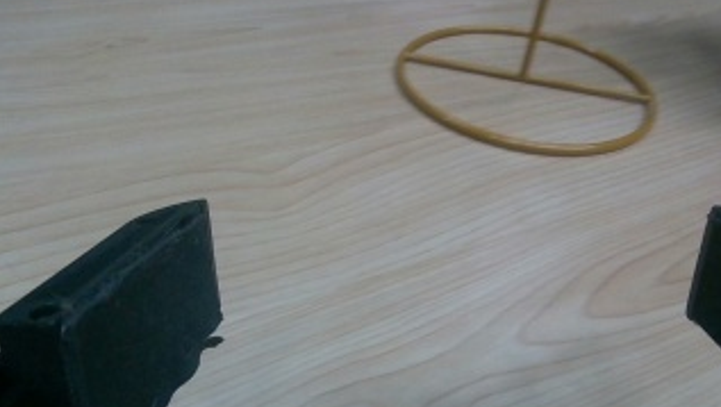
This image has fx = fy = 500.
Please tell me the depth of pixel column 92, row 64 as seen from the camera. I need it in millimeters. Estimated at 301 mm.
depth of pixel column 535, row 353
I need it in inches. About 6.2 in.
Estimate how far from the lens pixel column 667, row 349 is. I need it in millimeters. Depth: 158 mm.
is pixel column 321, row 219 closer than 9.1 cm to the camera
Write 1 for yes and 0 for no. 0
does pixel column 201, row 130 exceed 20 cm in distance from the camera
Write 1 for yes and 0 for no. 1
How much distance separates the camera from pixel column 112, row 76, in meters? Close to 0.293 m.
